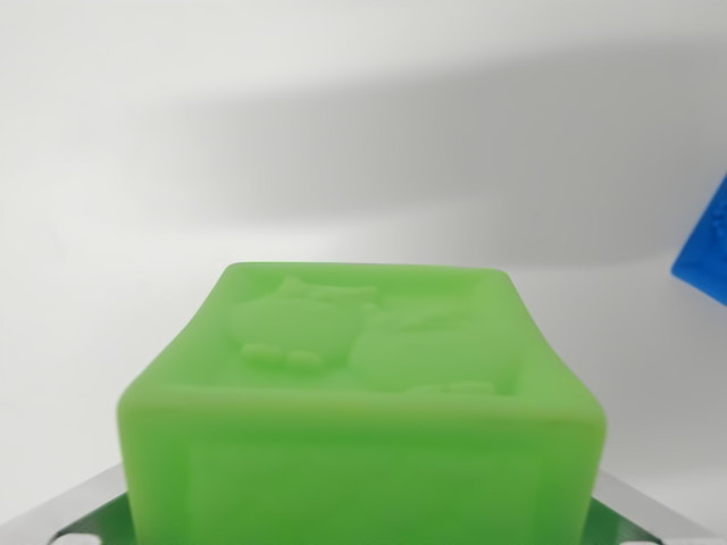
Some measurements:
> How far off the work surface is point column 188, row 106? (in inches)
0.0
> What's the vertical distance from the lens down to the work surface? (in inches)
8.5
